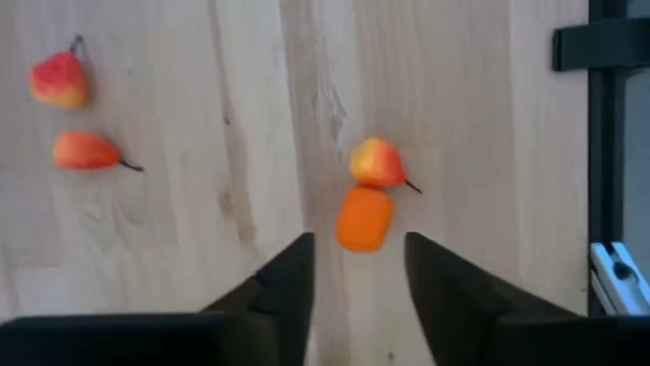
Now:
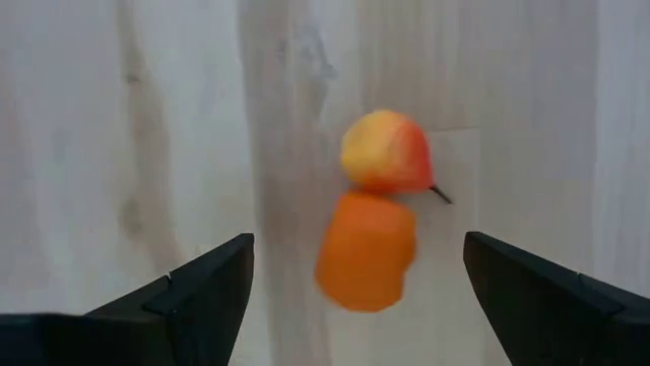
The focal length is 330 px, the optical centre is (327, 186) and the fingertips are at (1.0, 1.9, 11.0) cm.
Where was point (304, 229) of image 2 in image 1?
[329, 208]
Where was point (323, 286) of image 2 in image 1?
[339, 240]
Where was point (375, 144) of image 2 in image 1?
[367, 160]
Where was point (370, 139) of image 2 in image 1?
[364, 157]
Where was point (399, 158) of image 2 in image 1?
[381, 168]
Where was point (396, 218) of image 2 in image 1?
[379, 201]
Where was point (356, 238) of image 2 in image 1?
[357, 212]
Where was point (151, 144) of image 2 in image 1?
[238, 159]
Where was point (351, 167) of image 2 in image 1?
[355, 172]
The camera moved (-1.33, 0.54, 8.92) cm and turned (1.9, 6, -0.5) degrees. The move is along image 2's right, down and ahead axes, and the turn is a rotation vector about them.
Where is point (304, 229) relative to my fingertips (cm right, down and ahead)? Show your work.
Same point in image 1: (329, 208)
Lens distortion: small
Corrected for the turn = (329, 208) rotated by (-1.9, -6, 0.5) degrees = (294, 219)
Disparity in x = 294 − 304 = -10 px
Pixels from centre = 294 − 327 = -33 px
Depth = (focal length × move right − pixels from centre × move ahead) ÷ disparity = (330 × (-1.33) − (-33) × 8.92) ÷ (-10) = (-438.9 − (-294.36)) ÷ (-10) = -144.54 ÷ (-10) = 14.5 cm
Right of the camera = (x − centre x) × depth ÷ focal length = (304 − 327) × 14.5 ÷ 330 = -1.0 cm
Down from the camera = (y − centre y) × depth ÷ focal length = (229 − 186) × 14.5 ÷ 330 = 1.9 cm
Offset = (right, down, depth) − fingertips = (-1.0, 1.9, 14.5) − (1.0, 1.9, 11.0) = (-2.0, 0.0, 3.5) cm
Between the fingers? no
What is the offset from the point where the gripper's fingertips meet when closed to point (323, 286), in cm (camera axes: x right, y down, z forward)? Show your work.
Same point in image 1: (339, 240)
Lens distortion: small
Corrected for the turn = (339, 240) rotated by (-1.9, -6, 0.5) degrees = (304, 251)
Disparity in y = 251 − 286 = -35 px
Pixels from centre = 251 − 186 = 65 px
Depth = (focal length × move down − pixels from centre × move ahead) ÷ disparity = (330 × 0.54 − 65 × 8.92) ÷ (-35) = (178.2 − 579.8) ÷ (-35) = -401.6 ÷ (-35) = 11.5 cm
Right of the camera = (x − centre x) × depth ÷ focal length = (323 − 327) × 11.5 ÷ 330 = -0.1 cm
Down from the camera = (y − centre y) × depth ÷ focal length = (286 − 186) × 11.5 ÷ 330 = 3.5 cm
Offset = (right, down, depth) − fingertips = (-0.1, 3.5, 11.5) − (1.0, 1.9, 11.0) = (-1.1, 1.6, 0.5) cm
Between the fingers? maybe
